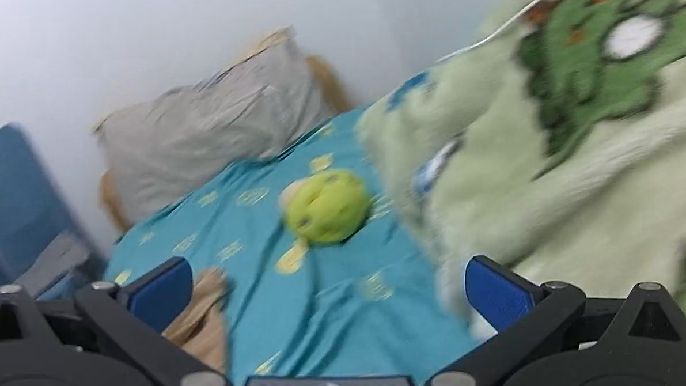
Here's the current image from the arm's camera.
### Between the grey pillow @ 167,146 and the turquoise bedspread @ 356,306, what's the distance, in centimetres?
81.6

### I need to know which is nearer the camera, the grey pillow @ 167,146 or the pale green blanket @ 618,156.
pale green blanket

### Width of the toy @ 323,208 greater than 30 cm? Write 1 for yes and 0 for no.
0

### How much distance lies between the toy @ 323,208 and the pale green blanket @ 618,156, point to point, in centimetres?
49.0

### Tell me how far into the scene the toy @ 323,208 sits, measured from the camera. (in centimetres)
63.7

